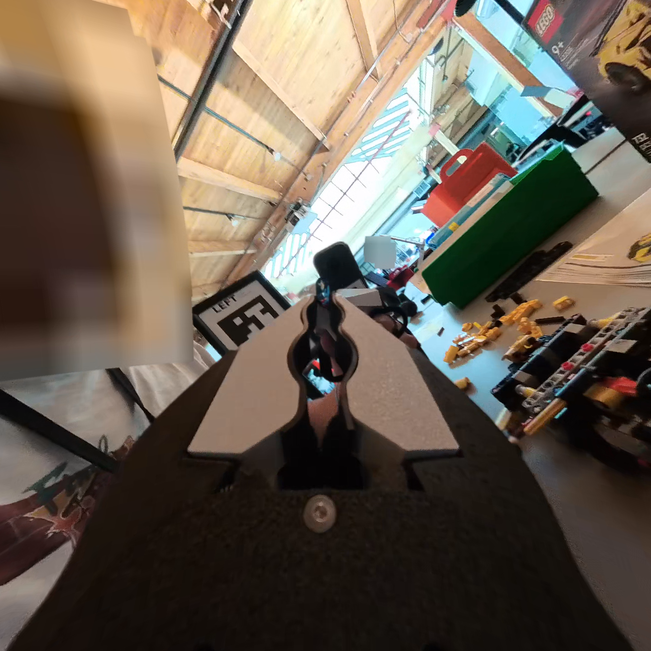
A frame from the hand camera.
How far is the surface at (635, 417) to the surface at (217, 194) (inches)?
185.4 inches
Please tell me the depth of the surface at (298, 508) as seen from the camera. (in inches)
2.0 inches
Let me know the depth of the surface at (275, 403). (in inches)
3.0 inches
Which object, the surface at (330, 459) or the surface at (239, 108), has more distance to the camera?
The surface at (239, 108)
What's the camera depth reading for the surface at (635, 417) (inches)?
5.1 inches
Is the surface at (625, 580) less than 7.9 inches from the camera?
Yes
